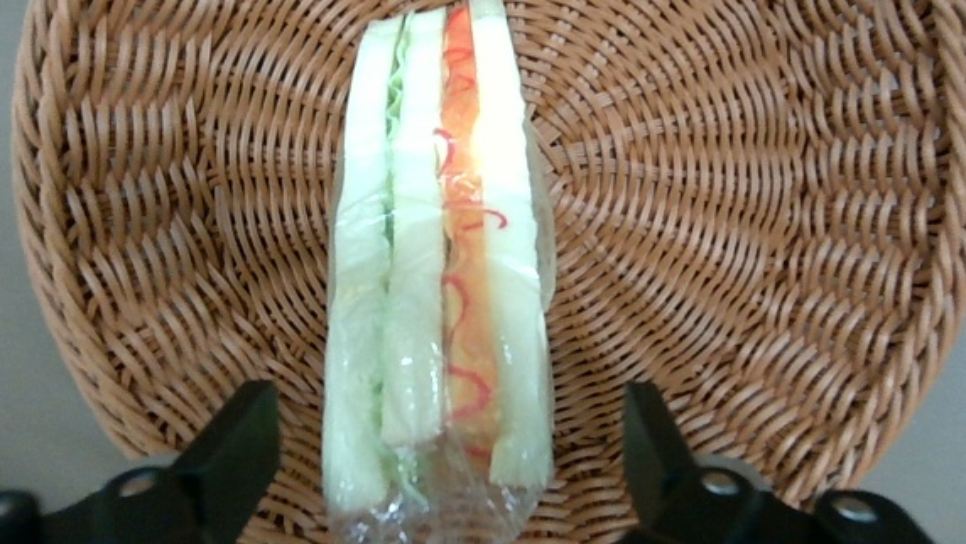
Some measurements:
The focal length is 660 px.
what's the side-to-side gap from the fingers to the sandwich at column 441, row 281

0.2 centimetres to the left

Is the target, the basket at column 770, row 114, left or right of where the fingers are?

Right

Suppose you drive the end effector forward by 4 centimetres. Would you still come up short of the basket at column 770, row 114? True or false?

True

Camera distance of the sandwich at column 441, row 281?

14.5 centimetres

